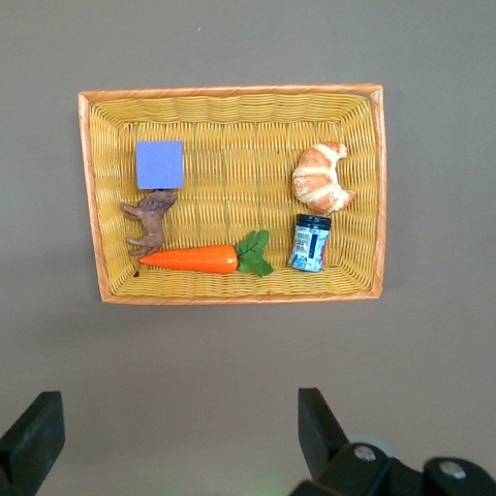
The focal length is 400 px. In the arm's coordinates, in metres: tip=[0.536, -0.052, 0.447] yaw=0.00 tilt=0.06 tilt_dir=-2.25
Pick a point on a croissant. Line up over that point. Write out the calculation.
Croissant: at (315, 188)
Where the gripper would land: (210, 241)
Error right in the image ≈ 0.148 m
Error up in the image ≈ 0.077 m
Image right, in the arm's axes = (cos(yaw), sin(yaw)) = (cos(0.00), sin(0.00)) = (1.000, 0.000)
Image up, in the arm's axes = (-sin(yaw), cos(yaw)) = (0.000, 1.000)
Move = error right * image right + error up * image up = 0.148 * (1.000, 0.000) + 0.077 * (0.000, 1.000) = (0.148, 0.077) m
New position = tip + move = (0.536, -0.052) + (0.148, 0.077) = (0.684, 0.025) m
Distance to move = sqrt(0.148^2 + 0.077^2) = 0.167 m
Already lined up (within 0.02 m)? 0.167 >= 0.02, so no
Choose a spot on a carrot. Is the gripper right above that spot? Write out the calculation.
Carrot: at (217, 258)
Where the gripper would land: (210, 241)
Error right in the image ≈ 0.011 m
Error up in the image ≈ -0.022 m
Image right, in the arm's axes = (cos(yaw), sin(yaw)) = (cos(0.00), sin(0.00)) = (1.000, 0.000)
Image up, in the arm's axes = (-sin(yaw), cos(yaw)) = (0.000, 1.000)
Move = error right * image right + error up * image up = 0.011 * (1.000, 0.000) + (-0.022) * (0.000, 1.000) = (0.011, -0.022) m
New position = tip + move = (0.536, -0.052) + (0.011, -0.022) = (0.547, -0.074) m
Distance to move = sqrt(0.011^2 + (-0.022)^2) = 0.025 m
Lined up (within 0.02 m)? 0.025 >= 0.02, so no
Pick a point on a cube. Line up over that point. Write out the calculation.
Cube: at (159, 159)
Where the gripper would land: (210, 241)
Error right in the image ≈ -0.064 m
Error up in the image ≈ 0.118 m
Image right, in the arm's axes = (cos(yaw), sin(yaw)) = (cos(0.00), sin(0.00)) = (1.000, 0.000)
Image up, in the arm's axes = (-sin(yaw), cos(yaw)) = (0.000, 1.000)
Move = error right * image right + error up * image up = -0.064 * (1.000, 0.000) + 0.118 * (0.000, 1.000) = (-0.064, 0.118) m
New position = tip + move = (0.536, -0.052) + (-0.064, 0.118) = (0.472, 0.066) m
Distance to move = sqrt((-0.064)^2 + 0.118^2) = 0.134 m
Already lined up (within 0.02 m)? 0.134 >= 0.02, so no
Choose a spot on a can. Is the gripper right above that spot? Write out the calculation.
Can: at (313, 227)
Where the gripper would land: (210, 241)
Error right in the image ≈ 0.147 m
Error up in the image ≈ 0.023 m
Image right, in the arm's axes = (cos(yaw), sin(yaw)) = (cos(0.00), sin(0.00)) = (1.000, 0.000)
Image up, in the arm's axes = (-sin(yaw), cos(yaw)) = (0.000, 1.000)
Move = error right * image right + error up * image up = 0.147 * (1.000, 0.000) + 0.023 * (0.000, 1.000) = (0.147, 0.023) m
New position = tip + move = (0.536, -0.052) + (0.147, 0.023) = (0.683, -0.029) m
Distance to move = sqrt(0.147^2 + 0.023^2) = 0.149 m
Lined up (within 0.02 m)? 0.149 >= 0.02, so no
